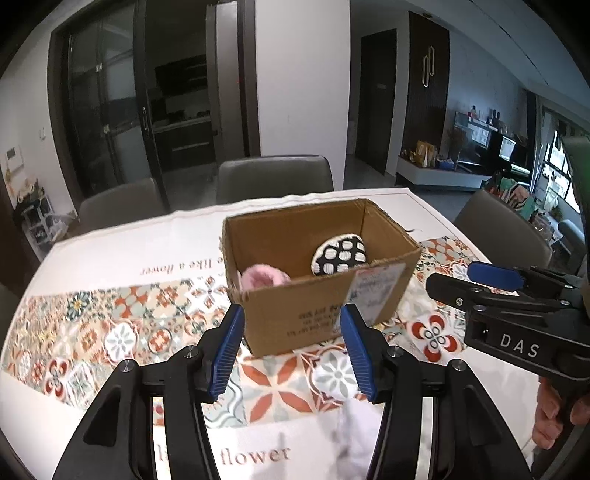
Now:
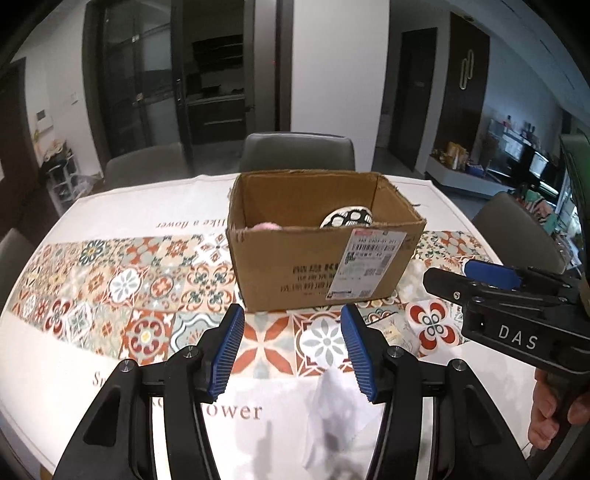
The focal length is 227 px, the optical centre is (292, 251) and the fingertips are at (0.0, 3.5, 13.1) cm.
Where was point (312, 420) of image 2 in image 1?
[336, 450]
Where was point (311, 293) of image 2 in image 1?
[316, 332]
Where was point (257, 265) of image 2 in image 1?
[262, 317]
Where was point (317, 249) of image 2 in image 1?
[322, 295]
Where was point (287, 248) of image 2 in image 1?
[292, 299]
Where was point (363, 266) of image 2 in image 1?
[365, 299]
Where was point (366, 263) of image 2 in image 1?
[369, 296]
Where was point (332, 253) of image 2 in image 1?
[336, 296]
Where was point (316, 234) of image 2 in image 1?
[321, 282]
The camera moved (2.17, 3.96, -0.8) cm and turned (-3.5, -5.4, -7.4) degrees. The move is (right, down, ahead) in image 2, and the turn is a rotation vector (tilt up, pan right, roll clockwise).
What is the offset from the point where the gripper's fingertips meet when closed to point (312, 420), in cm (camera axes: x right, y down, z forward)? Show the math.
Match in image 1: (336, 450)
Lens distortion: too large to triangulate
Estimated depth ≈ 21.1 cm
Right of the camera ≈ 2.4 cm
Down from the camera ≈ 19.7 cm
Offset = (right, down, depth) − fingertips = (2.4, 19.7, 21.1) − (0.0, 3.5, 13.1) = (2.4, 16.2, 8.0) cm
Would the fingertips close on that exact spot? no
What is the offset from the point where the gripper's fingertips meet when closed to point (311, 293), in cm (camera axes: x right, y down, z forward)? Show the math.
Match in image 1: (316, 332)
Lens distortion: too large to triangulate
Estimated depth ≈ 29.9 cm
Right of the camera = (x − centre x) × depth ÷ focal length = (311 − 292) × 29.9 ÷ 227 = 2.5 cm
Down from the camera = (y − centre y) × depth ÷ focal length = (293 − 251) × 29.9 ÷ 227 = 5.5 cm
Offset = (right, down, depth) − fingertips = (2.5, 5.5, 29.9) − (0.0, 3.5, 13.1) = (2.5, 2.0, 16.8) cm
Would the fingertips close on that exact spot? no
